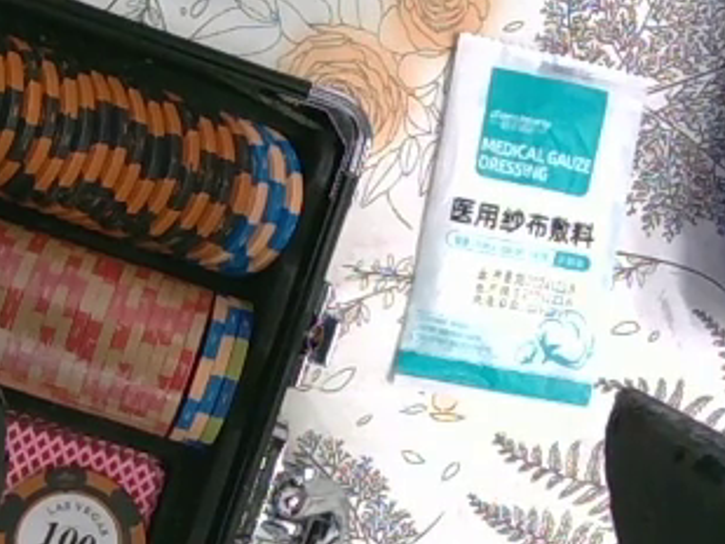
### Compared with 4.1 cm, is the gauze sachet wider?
Yes

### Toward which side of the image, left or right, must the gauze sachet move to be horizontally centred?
Left

